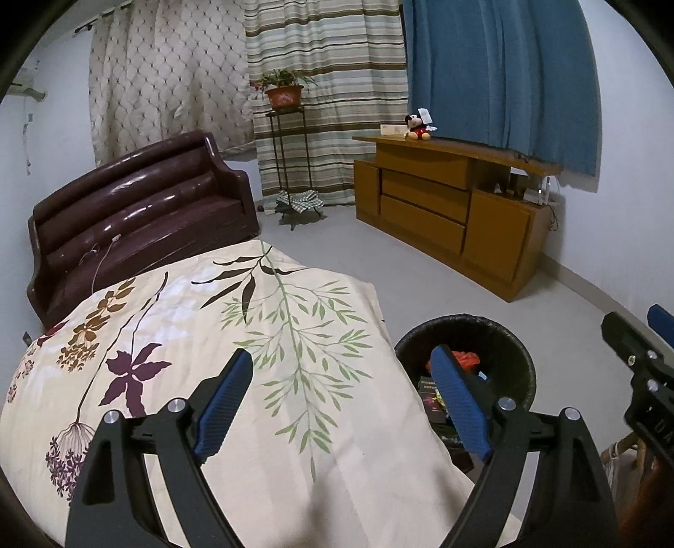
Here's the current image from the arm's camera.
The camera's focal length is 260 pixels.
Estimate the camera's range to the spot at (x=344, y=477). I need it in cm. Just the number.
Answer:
16.0
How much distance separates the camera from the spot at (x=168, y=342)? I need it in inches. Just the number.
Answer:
11.3
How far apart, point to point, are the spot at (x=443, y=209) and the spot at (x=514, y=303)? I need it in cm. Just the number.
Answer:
63.4
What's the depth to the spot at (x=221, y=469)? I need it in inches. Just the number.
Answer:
6.4
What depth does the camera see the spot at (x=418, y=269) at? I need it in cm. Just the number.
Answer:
143.9
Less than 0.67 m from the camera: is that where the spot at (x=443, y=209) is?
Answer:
No.
